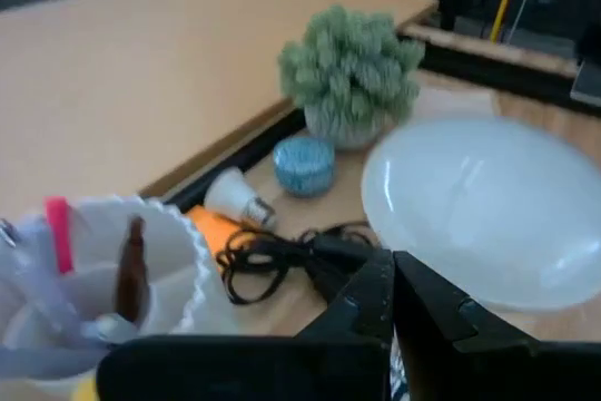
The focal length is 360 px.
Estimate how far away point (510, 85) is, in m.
0.524
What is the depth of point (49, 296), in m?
0.163
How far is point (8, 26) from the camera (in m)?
0.689
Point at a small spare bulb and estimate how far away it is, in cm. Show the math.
Position in the image: (239, 198)
Opposite edges: (211, 183), (272, 208)
Size in pixels = √((272 - 211)² + (208 - 183)²) = 66 px
Real size ≈ 5.6 cm
Depth = focal length · real size / size in pixels = 360 · 5.6 / 66 = 30.5 cm
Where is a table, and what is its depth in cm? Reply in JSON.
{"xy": [343, 192], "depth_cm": 37.1}
